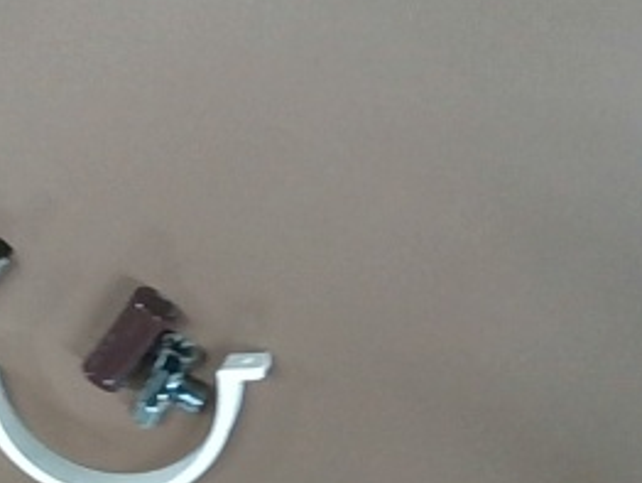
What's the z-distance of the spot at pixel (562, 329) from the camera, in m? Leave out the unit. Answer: 0.547
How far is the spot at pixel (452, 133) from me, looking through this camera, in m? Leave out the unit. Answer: 0.521
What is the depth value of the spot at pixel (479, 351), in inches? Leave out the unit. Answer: 21.8
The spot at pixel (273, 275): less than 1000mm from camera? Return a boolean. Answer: True
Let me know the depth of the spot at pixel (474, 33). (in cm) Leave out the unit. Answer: 50.6
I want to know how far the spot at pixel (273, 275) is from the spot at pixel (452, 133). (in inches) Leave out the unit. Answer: 5.1
